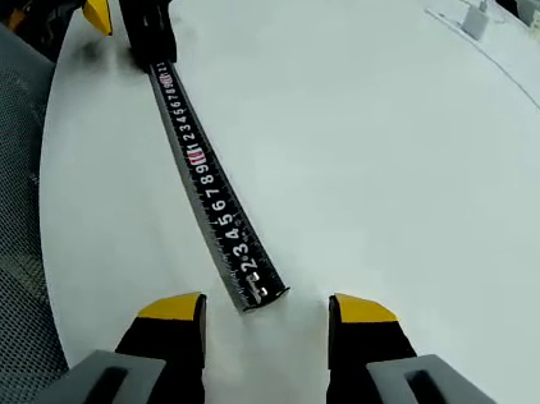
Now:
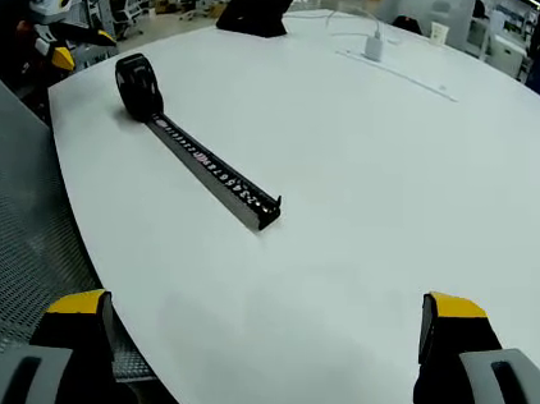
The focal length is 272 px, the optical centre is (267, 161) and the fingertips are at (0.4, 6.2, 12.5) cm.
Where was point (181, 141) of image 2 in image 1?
[175, 110]
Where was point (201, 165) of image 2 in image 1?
[182, 149]
